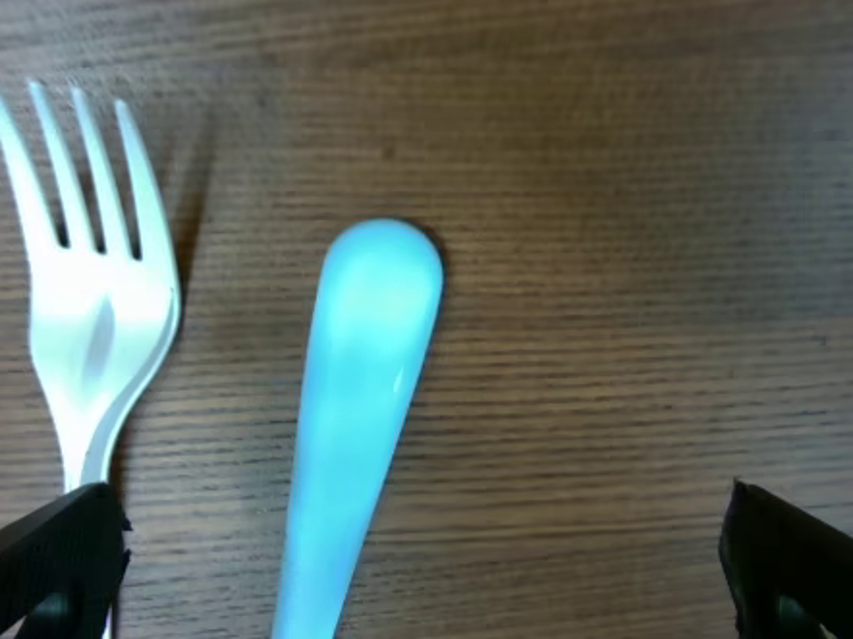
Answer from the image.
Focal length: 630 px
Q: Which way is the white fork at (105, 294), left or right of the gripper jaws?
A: Left.
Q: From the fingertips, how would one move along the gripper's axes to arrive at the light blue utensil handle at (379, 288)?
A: 0.8 cm to the left, then 2.2 cm up, then 3.5 cm forward.
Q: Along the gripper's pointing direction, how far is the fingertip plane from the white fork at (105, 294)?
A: 3.6 cm.
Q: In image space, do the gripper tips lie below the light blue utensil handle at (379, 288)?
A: Yes.
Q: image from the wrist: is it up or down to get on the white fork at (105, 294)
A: Up.
